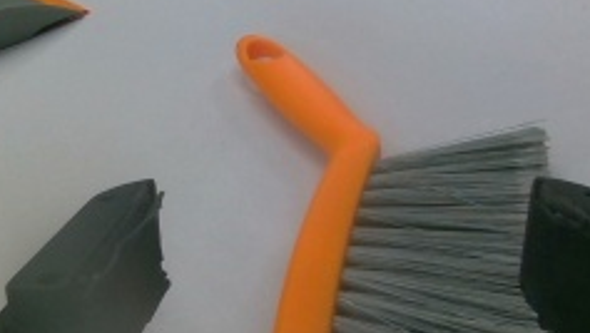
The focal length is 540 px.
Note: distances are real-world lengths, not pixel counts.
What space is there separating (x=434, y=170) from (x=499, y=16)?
13.1 cm

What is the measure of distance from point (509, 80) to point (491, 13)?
6.6cm

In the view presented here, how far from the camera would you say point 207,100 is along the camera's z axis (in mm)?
260

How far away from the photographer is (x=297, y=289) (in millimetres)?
161

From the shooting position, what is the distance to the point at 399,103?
241mm

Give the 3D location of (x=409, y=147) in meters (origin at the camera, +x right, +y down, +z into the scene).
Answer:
(0.046, -0.007, 0.217)

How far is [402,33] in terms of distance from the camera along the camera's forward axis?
0.287 m

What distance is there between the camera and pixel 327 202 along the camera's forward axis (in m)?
0.186

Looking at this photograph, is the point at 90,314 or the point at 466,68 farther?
the point at 466,68

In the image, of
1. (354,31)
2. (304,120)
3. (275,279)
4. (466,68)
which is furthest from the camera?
(354,31)

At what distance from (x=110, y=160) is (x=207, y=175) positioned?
0.048 m

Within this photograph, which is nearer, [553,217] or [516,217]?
[553,217]

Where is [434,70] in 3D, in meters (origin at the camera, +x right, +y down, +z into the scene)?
(0.066, -0.045, 0.257)

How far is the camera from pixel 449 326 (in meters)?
0.150

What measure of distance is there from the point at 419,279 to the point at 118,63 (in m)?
0.211

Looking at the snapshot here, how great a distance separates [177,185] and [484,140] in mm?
122

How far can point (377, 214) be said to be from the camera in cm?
18.8

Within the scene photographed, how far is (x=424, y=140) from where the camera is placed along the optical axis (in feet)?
0.721

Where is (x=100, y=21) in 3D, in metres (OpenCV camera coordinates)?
(-0.123, -0.093, 0.345)

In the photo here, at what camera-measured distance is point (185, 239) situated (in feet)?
0.637

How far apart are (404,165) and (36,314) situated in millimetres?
161

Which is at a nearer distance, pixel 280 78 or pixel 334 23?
pixel 280 78

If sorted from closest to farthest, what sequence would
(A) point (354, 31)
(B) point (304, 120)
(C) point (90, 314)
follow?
1. (C) point (90, 314)
2. (B) point (304, 120)
3. (A) point (354, 31)
